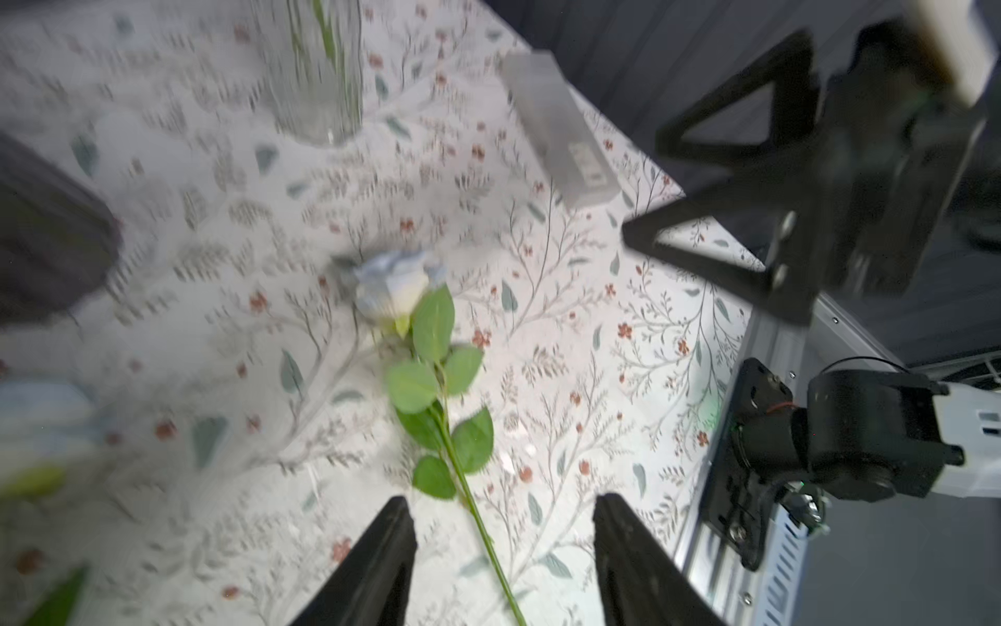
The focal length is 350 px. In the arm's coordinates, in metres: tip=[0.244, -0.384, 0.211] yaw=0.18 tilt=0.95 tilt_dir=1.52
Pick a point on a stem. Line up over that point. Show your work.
Stem: at (443, 422)
Spot straight below the gripper: (418, 497)
Gap right in the image ≈ 0.012 m
Gap up in the image ≈ 0.050 m
Image right, in the arm's axes = (cos(yaw), sin(yaw)) = (cos(0.18), sin(0.18)) = (0.984, 0.179)
Image up, in the arm's axes = (-sin(yaw), cos(yaw)) = (-0.179, 0.984)
Move = gap right * image right + gap up * image up = 0.012 * (0.984, 0.179) + 0.050 * (-0.179, 0.984) = (0.003, 0.051) m
Target = tip + move = (0.244, -0.384) + (0.003, 0.051) = (0.247, -0.333) m
Distance to move = sqrt(0.003^2 + 0.051^2) = 0.051 m
Already lined up (within 0.02 m)? 0.051 >= 0.02, so no
